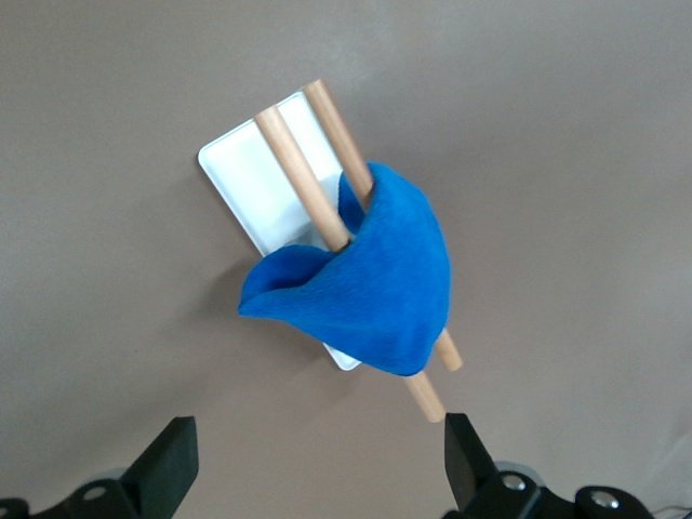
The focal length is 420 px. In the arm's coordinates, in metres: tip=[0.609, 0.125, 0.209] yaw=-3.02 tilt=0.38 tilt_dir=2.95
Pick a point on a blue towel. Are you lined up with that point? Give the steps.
Blue towel: at (373, 300)
Spot straight below the gripper: (247, 290)
Offset right in the picture: about 0.055 m
Offset up in the picture: about 0.023 m, ignoring height (the point only appears below the landing spot because of the viewpoint)
Picture right, in the arm's axes = (cos(yaw), sin(yaw)) = (cos(-3.02), sin(-3.02)) = (-0.993, -0.121)
Picture up, in the arm's axes = (-sin(yaw), cos(yaw)) = (0.121, -0.993)
Move = offset right * picture right + offset up * picture up = 0.055 * (-0.993, -0.121) + 0.023 * (0.121, -0.993) = (-0.052, -0.029) m
New position = tip + move = (0.609, 0.125) + (-0.052, -0.029) = (0.557, 0.096) m
Distance to move = sqrt((-0.052)^2 + (-0.029)^2) = 0.060 m
Lined up (within 0.02 m)? 0.060 >= 0.02, so no
